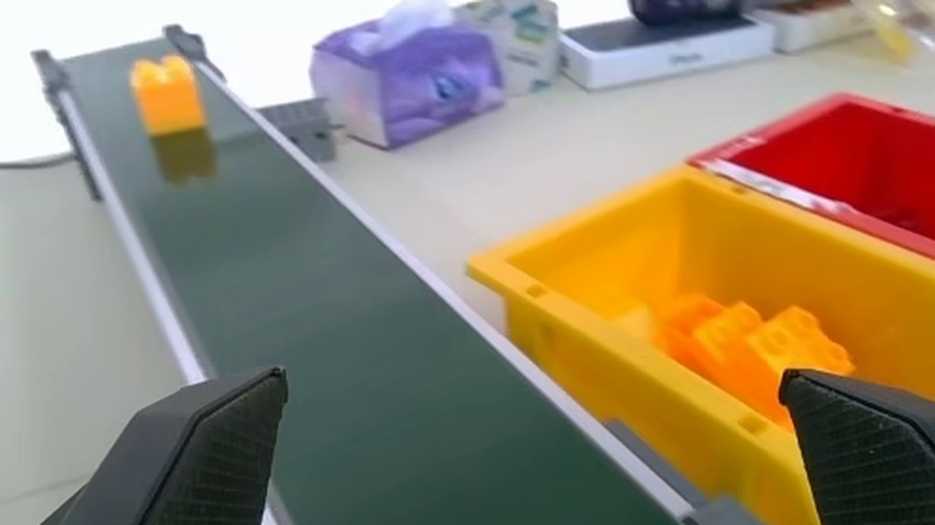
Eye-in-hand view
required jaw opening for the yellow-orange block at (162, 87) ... 3 centimeters.
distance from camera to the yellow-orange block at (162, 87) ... 42 centimeters.
